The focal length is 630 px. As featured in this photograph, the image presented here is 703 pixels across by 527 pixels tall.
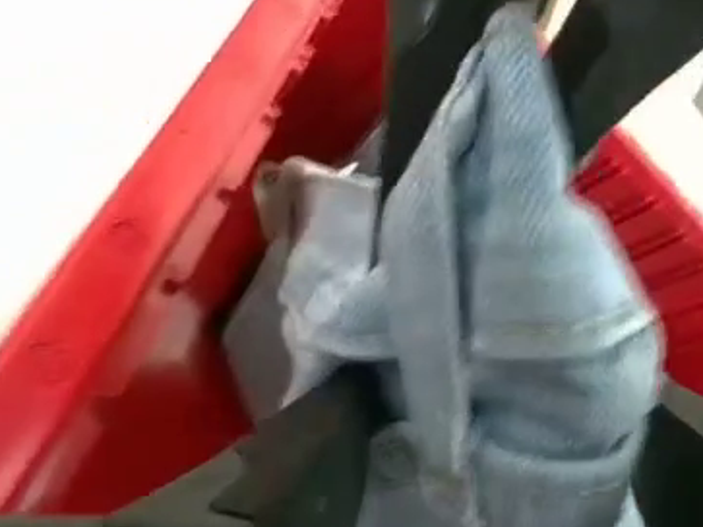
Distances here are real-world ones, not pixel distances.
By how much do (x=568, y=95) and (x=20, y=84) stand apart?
1.260 feet

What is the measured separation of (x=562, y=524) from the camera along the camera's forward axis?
9.0cm

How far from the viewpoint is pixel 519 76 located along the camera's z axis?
77 mm

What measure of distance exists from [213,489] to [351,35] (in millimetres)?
266

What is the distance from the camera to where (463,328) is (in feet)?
0.284

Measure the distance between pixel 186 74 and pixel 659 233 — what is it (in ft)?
1.093

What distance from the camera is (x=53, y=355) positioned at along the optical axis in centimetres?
13.1

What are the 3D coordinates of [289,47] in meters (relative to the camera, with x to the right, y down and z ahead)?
(-0.019, -0.068, 0.205)

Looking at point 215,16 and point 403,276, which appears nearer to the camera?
point 403,276

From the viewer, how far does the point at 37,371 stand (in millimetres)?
128

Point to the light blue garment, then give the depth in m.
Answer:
(483, 307), 0.084 m

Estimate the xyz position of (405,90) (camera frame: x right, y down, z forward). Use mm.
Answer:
(8, -24, 89)

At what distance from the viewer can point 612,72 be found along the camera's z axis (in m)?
0.075

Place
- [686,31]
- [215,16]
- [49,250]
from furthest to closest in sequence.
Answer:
[215,16], [49,250], [686,31]

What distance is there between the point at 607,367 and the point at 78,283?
0.110 metres

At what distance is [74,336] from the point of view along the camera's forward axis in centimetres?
13.5

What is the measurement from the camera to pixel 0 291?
341mm
